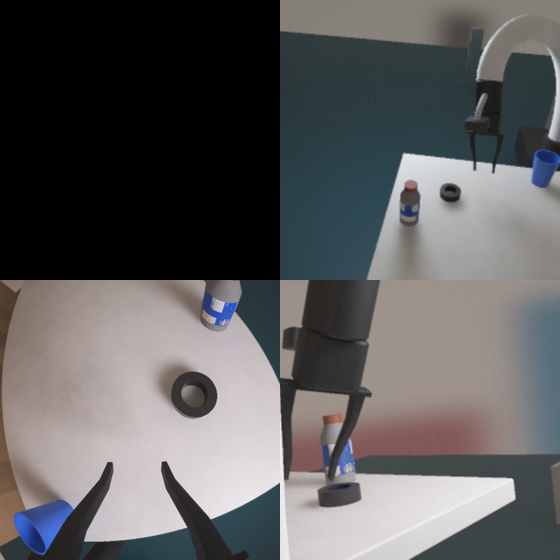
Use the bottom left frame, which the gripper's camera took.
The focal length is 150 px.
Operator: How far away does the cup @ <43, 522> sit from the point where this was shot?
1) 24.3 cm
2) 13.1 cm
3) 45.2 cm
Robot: 2
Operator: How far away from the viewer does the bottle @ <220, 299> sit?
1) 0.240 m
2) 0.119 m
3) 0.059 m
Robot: 2
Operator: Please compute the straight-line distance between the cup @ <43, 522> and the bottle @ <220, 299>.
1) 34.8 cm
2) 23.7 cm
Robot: 1
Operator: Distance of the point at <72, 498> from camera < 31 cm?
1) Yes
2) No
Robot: 1
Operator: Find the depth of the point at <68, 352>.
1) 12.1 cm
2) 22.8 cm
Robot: 2
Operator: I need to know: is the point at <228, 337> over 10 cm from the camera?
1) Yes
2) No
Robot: 1
